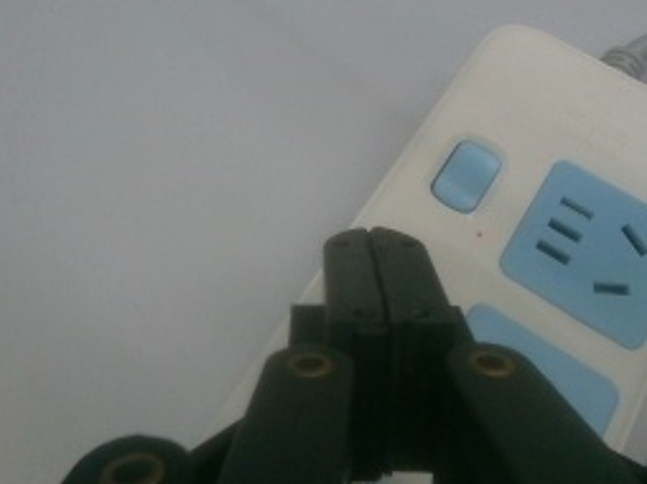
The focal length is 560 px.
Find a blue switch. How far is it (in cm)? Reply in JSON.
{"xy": [467, 174], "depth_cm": 13.0}
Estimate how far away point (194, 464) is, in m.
0.058
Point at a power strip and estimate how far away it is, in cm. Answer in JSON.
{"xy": [559, 248], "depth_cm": 12.3}
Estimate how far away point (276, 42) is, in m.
0.179
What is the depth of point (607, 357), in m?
0.115
